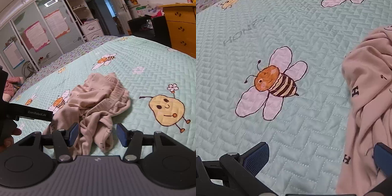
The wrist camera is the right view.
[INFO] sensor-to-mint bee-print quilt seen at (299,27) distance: 37.4 cm
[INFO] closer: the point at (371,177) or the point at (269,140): The point at (371,177)
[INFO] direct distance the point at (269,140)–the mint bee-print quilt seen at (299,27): 25.0 cm
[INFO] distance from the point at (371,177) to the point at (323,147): 7.1 cm
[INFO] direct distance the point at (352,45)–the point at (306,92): 12.4 cm
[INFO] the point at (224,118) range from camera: 28.5 cm
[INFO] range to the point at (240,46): 39.4 cm
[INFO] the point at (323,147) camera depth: 21.5 cm
